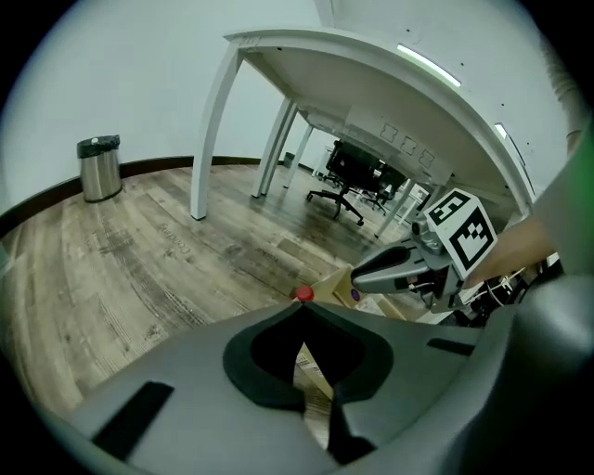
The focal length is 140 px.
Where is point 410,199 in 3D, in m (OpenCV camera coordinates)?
(3.082, -0.962, 3.242)

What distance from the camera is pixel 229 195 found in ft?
2.79

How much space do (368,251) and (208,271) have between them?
3.456 ft

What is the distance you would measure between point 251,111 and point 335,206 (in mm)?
1480

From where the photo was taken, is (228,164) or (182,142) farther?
(228,164)

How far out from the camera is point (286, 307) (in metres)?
0.10

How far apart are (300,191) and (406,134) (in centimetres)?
122.5

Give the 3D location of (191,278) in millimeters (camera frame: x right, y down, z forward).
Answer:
(-322, 133, 350)

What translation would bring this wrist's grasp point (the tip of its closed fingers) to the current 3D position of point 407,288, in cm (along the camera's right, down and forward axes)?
(12.5, 1.4, 3.1)

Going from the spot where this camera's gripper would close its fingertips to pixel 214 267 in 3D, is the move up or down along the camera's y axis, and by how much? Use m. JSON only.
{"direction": "down", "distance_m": 0.057}

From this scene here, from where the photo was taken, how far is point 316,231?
93.3 centimetres

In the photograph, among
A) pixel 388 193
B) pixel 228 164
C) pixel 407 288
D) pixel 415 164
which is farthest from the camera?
pixel 388 193

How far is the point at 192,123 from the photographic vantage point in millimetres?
771

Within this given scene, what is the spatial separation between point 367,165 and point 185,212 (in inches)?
61.67

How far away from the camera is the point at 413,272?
133mm

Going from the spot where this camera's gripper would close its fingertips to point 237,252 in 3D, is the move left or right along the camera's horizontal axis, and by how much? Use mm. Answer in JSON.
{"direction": "left", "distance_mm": 248}

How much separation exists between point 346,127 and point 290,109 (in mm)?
359

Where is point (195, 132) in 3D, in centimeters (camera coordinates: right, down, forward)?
(-85.5, -84.3, 84.1)

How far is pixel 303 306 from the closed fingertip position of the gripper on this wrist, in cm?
1.2

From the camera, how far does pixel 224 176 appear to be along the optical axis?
107.5cm

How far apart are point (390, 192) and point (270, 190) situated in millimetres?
2609

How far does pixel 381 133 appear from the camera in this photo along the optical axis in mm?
514

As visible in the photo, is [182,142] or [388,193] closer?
[182,142]

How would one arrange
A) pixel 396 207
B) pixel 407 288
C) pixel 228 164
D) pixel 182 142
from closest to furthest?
1. pixel 407 288
2. pixel 182 142
3. pixel 396 207
4. pixel 228 164

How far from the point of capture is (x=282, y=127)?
74.7cm

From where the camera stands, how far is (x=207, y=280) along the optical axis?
0.37 m

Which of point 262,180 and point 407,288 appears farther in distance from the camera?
point 262,180
